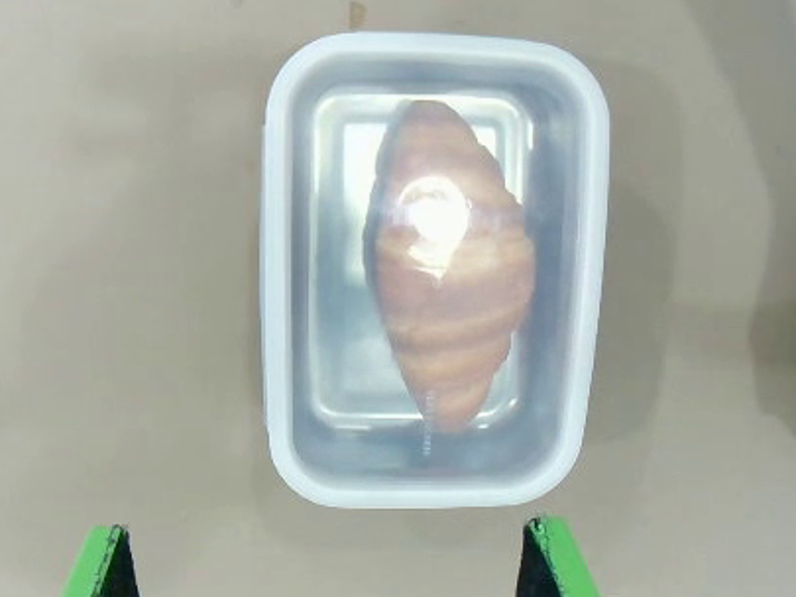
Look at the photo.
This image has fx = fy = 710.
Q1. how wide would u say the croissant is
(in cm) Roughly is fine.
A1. 7 cm

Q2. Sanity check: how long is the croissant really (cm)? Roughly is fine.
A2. 12 cm

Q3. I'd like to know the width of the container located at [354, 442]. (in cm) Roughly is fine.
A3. 14 cm

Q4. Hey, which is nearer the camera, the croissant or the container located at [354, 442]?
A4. the croissant

